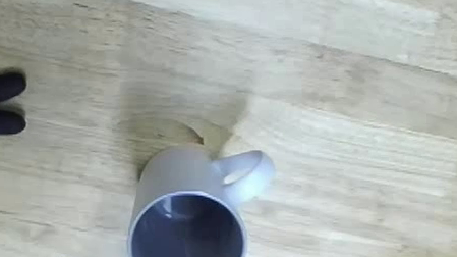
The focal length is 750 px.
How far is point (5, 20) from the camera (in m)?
0.592
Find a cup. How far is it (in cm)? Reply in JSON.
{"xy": [186, 233], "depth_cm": 62.0}
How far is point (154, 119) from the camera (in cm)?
62.2
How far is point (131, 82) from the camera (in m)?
0.611
